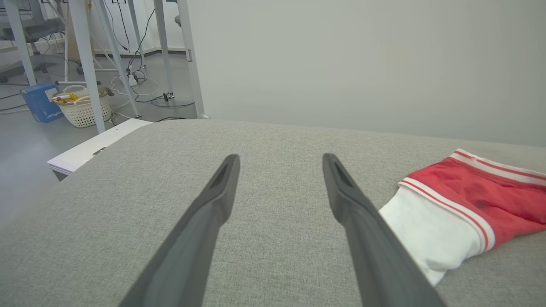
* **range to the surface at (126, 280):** 175 mm
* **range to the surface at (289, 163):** 308 mm
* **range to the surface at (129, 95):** 1201 mm
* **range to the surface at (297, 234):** 212 mm
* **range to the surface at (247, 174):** 287 mm
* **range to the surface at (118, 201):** 249 mm
